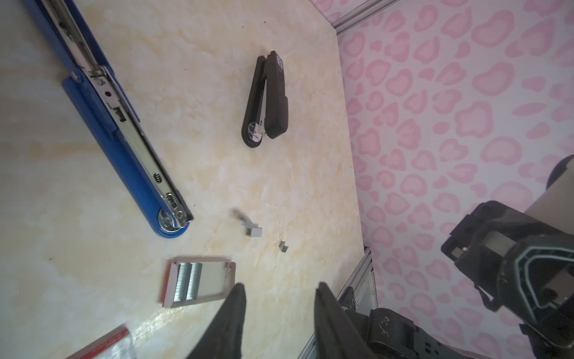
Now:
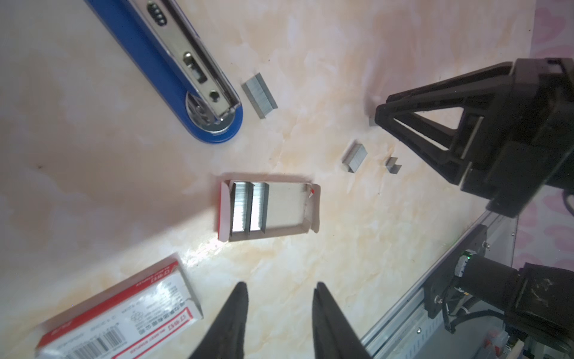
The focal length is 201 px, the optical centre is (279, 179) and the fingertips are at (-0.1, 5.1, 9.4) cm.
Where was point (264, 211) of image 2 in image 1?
[196, 284]
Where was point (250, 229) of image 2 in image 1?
[186, 298]
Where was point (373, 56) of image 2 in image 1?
[267, 183]
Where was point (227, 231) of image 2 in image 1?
[170, 300]
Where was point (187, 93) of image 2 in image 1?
[161, 210]
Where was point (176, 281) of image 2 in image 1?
[126, 345]
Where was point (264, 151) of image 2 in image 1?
[200, 241]
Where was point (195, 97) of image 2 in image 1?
[166, 213]
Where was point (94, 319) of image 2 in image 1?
out of view
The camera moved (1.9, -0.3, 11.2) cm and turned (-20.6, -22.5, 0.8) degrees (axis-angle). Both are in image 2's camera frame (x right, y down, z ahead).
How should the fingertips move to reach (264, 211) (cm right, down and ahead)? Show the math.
Same point in image 1: (196, 284)
Lens distortion: small
With the camera's turn undone = (196, 284) rotated by (20.6, 22.5, -0.8) degrees = (285, 199)
Shift in x = 285 - 264 = 21 px
Pixels from centre = 285 - 279 = 6 px
Depth = (focal length · move right - pixels from centre · move ahead) / shift = (201 · 1.9 - 6 · 11.2) / 21 = (381.9 - 67.2) / 21 = 314.7 / 21 = 15.0 cm
Right of the camera ≈ -1.2 cm
Down from the camera ≈ 2.2 cm
From the fingertips = (right, down, depth) - fingertips = (-1.2, 2.2, 15.0) - (-0.1, 5.1, 9.4) = (-1.1, -2.9, 5.6) cm
Between the fingers? no
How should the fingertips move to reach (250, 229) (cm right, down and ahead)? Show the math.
Same point in image 1: (186, 298)
Lens distortion: small
With the camera's turn undone = (186, 298) rotated by (20.6, 22.5, -0.8) degrees = (278, 209)
Shift in x = 278 - 250 = 28 px
Pixels from centre = 278 - 279 = -1 px
Depth = (focal length · move right - pixels from centre · move ahead) / shift = (201 · 1.9 - (-1) · 11.2) / 28 = (381.9 - (-11.2)) / 28 = 393.1 / 28 = 14.0 cm
Right of the camera ≈ -2.0 cm
Down from the camera ≈ 3.2 cm
From the fingertips = (right, down, depth) - fingertips = (-2.0, 3.2, 14.0) - (-0.1, 5.1, 9.4) = (-1.9, -1.9, 4.6) cm
Between the fingers? no
